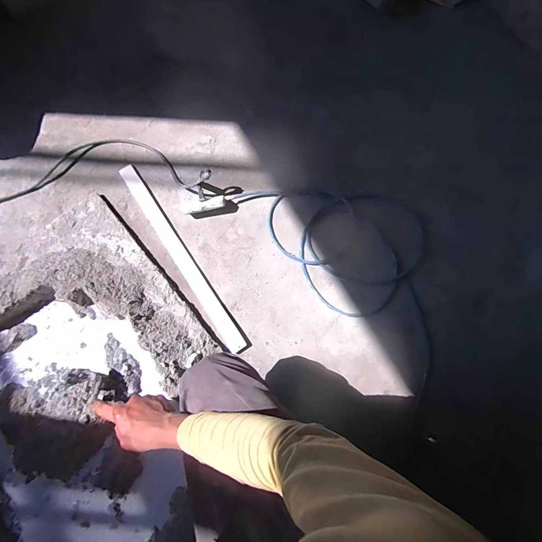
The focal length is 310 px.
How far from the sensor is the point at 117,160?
872 millimetres

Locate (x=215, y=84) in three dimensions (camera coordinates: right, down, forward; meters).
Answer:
(-0.233, -0.789, 1.328)

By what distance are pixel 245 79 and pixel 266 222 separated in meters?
0.385

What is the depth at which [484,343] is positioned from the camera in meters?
0.802

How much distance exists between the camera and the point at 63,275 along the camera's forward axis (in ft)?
2.340

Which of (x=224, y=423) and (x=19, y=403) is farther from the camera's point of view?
(x=19, y=403)

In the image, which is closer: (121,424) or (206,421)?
(206,421)

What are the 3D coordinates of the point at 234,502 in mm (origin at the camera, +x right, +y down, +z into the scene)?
(-53, 335, 454)

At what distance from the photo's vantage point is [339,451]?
11.96 inches

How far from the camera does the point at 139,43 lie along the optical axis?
1.103 m

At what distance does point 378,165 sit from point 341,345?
532 mm

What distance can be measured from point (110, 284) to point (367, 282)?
0.620 meters

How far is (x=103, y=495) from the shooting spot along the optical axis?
2.089ft

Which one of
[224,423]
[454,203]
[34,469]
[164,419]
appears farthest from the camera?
[454,203]

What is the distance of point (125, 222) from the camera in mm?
820

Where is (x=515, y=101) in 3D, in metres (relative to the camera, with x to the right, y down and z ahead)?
(0.796, -0.550, 1.019)

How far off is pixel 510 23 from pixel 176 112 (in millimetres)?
1171

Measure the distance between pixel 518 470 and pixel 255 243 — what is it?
2.645 feet

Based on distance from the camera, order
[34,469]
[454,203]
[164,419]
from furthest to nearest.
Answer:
1. [454,203]
2. [34,469]
3. [164,419]

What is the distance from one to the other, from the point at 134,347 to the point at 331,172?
68.9 cm

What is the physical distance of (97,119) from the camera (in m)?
0.906

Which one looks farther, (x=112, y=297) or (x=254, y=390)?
(x=112, y=297)

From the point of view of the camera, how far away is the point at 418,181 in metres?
0.887
